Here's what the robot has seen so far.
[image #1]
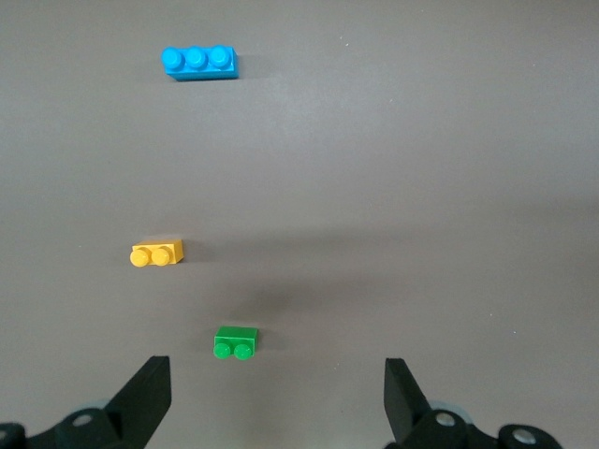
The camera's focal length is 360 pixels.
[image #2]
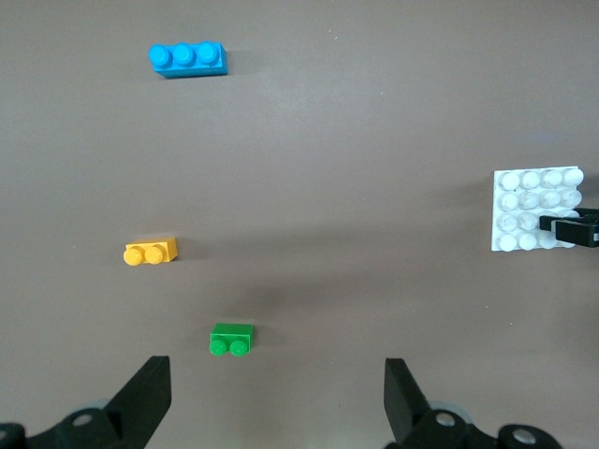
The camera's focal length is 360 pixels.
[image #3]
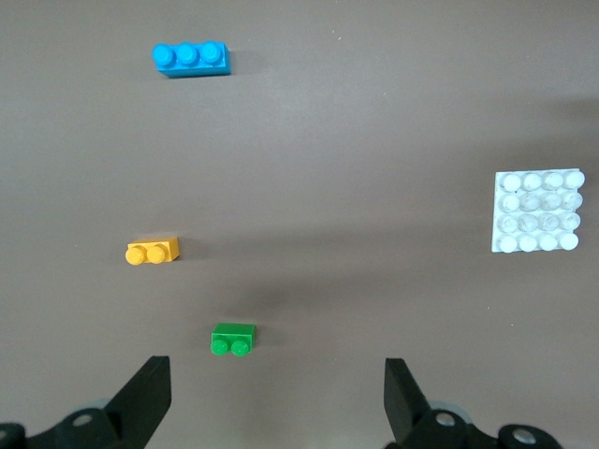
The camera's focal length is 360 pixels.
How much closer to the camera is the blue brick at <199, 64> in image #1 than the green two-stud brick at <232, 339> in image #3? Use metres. 0.082 m
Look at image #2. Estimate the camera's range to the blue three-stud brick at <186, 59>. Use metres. 0.477 m
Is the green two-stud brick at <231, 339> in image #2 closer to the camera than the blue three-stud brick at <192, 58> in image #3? no
